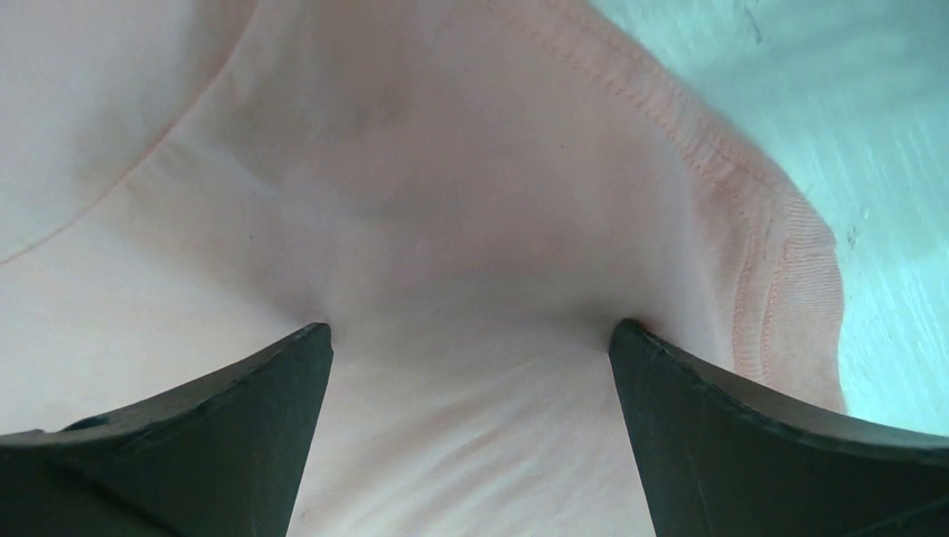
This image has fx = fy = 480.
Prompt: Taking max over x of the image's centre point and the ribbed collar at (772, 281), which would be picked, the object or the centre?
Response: The object.

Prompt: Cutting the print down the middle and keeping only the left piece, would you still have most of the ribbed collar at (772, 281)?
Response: No.

